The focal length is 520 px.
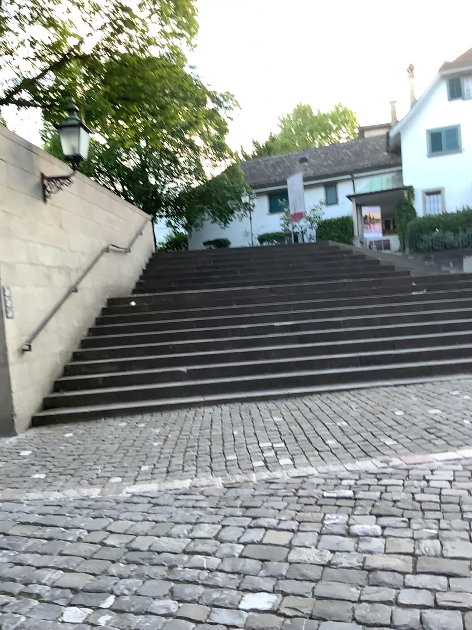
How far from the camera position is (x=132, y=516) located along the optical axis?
324cm

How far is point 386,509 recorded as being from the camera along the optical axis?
302 cm

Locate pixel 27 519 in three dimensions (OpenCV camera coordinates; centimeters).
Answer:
(-132, 133, 332)

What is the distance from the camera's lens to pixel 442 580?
2248mm

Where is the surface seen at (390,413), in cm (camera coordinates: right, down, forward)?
(148, 100, 498)

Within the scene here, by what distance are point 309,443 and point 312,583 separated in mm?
2097

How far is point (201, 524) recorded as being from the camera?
3047 mm

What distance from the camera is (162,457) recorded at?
437cm

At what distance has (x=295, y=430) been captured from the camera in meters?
4.78

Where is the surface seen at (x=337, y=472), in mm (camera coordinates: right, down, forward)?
(718, 1158, 3699)

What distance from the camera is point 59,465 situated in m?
4.38

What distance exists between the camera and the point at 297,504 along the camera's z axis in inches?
126

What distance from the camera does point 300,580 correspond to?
2.36 meters

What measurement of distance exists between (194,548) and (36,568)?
804 mm
